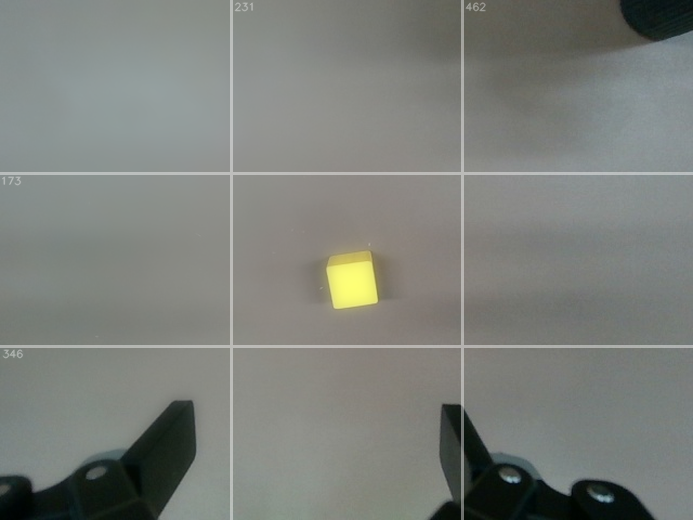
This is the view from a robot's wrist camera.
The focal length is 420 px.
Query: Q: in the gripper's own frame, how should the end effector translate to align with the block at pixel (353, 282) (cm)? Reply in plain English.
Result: Correction is 1.8 cm right and 0.5 cm up.
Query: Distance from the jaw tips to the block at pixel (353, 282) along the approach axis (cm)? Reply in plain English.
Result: 28.7 cm.
